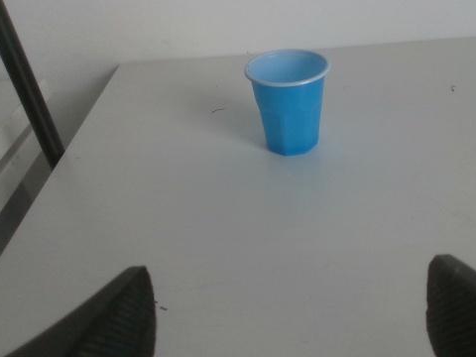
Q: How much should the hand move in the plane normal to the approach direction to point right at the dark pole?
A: left: 23.3cm, up: 0.1cm
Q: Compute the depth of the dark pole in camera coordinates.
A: approx. 40.2cm
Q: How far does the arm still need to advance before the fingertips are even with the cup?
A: approx. 26.2cm
